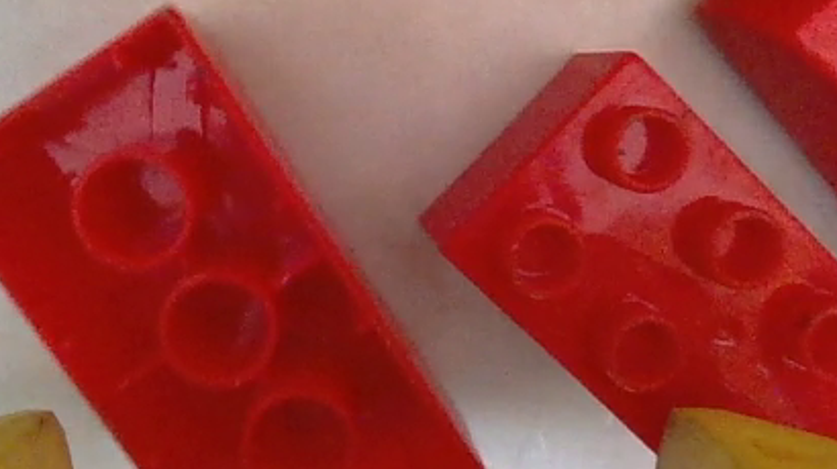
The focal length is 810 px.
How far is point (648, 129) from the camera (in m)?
0.092
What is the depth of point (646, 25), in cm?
10.9
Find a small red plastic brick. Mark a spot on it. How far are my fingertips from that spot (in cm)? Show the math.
Where the fingertips would meet: pixel (363, 452), depth ≈ 9.4 cm
Small red plastic brick: pixel (129, 204), depth ≈ 8.6 cm
Forward = object depth - fingertip depth = 8.6 - 9.4 = -0.8 cm
Right of the fingertips ≈ -2.5 cm
Down from the fingertips ≈ -2.9 cm
Total distance = sqrt(forward^2 + right^2 + down^2) = sqrt((-0.8)^2 + (-2.5)^2 + (-2.9)^2) = 3.9 cm
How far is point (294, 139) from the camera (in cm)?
10.8
